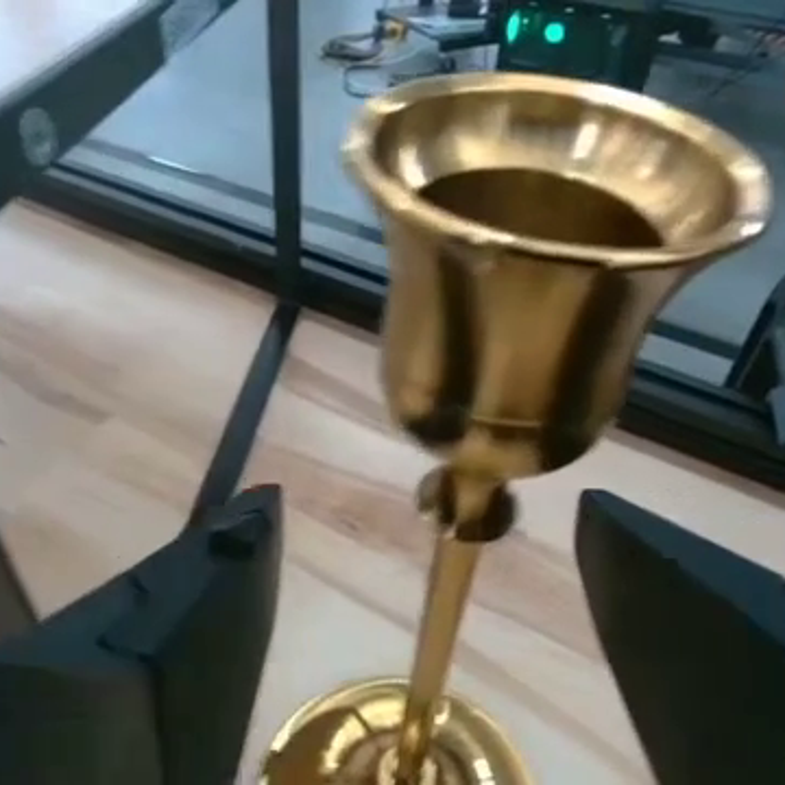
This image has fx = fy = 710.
[request] If I want the fingers aimed exactly at the gold candlestick, how do I shift them without going forward? Answer in centimetres. Roughly is fine.
[reply] right: 1 cm / up: 5 cm
[request] So how far away from us is the gold candlestick in this picture? Answer in centimetres. Roughly is fine.
[reply] 7 cm
